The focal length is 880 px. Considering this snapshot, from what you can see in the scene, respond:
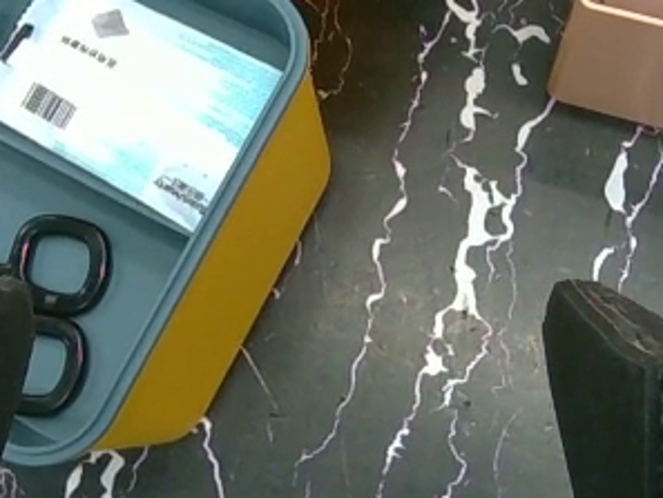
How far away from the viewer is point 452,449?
35.7cm

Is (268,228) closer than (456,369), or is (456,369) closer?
(268,228)

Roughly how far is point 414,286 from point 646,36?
0.446ft

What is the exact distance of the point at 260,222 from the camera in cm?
30.1

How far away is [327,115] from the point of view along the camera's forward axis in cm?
39.1

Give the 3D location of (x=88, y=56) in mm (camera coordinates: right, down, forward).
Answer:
(-80, -63, 284)

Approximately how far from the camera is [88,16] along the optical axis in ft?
0.944

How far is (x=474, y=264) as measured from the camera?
371 mm

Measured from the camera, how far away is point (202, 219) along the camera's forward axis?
0.253m

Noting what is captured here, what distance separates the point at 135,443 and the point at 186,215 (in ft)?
0.271

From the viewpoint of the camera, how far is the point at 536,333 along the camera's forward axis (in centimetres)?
36.3

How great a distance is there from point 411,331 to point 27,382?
0.522ft

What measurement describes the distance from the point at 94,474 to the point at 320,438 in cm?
9.5

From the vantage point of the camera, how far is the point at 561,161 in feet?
1.235

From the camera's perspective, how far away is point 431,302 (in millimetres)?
370

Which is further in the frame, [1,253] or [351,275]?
[351,275]

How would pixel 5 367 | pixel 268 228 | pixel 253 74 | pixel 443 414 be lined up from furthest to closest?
pixel 443 414
pixel 268 228
pixel 253 74
pixel 5 367

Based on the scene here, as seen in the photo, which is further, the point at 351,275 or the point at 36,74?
the point at 351,275

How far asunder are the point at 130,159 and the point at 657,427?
8.08 inches

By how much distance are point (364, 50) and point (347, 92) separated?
0.072ft

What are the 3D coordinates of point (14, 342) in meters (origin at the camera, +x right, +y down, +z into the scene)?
(-0.050, 0.015, 0.140)

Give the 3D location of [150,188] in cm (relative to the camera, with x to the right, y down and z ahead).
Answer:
(-5.6, -1.9, 27.3)

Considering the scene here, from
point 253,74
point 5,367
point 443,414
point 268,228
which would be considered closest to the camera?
point 5,367
